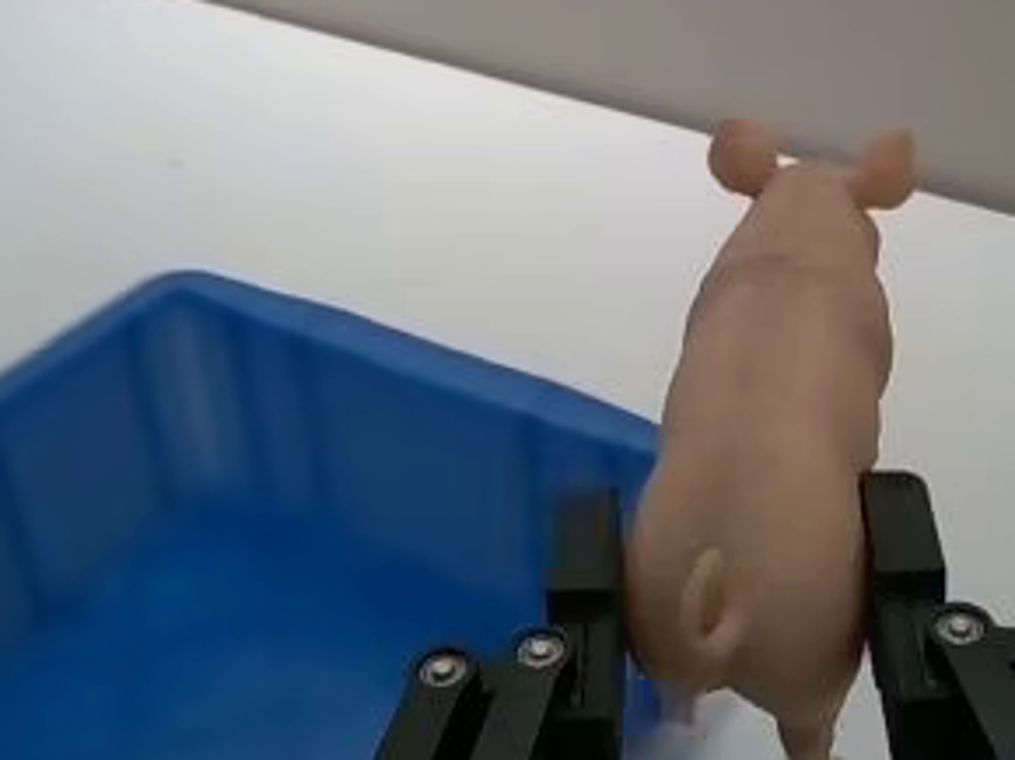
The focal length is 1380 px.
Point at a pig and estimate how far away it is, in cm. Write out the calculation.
Pixel: (750, 579)
Opposite edges: (659, 456), (865, 472)
Span in the image = √((865 − 659)² + (472 − 456)²) = 207 px
Actual span ≈ 2.5 cm
Depth = focal length × actual span / span in the image = 1380 × 2.5 / 207 = 16.7 cm
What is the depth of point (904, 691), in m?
0.140
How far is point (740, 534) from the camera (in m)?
0.155
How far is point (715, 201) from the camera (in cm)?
56.2
